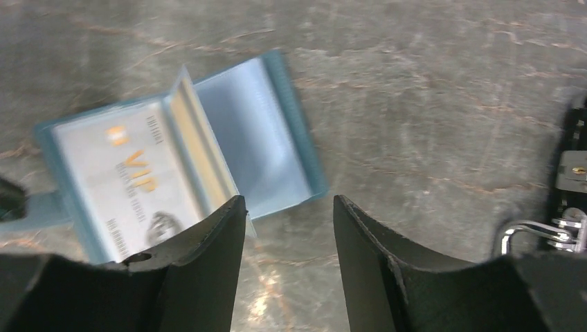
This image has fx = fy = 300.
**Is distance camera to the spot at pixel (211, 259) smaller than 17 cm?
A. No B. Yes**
B

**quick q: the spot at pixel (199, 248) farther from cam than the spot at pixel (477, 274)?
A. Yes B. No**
A

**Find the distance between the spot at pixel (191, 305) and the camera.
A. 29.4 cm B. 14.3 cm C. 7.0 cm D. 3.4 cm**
C

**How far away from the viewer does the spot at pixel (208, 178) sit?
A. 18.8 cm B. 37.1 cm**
A

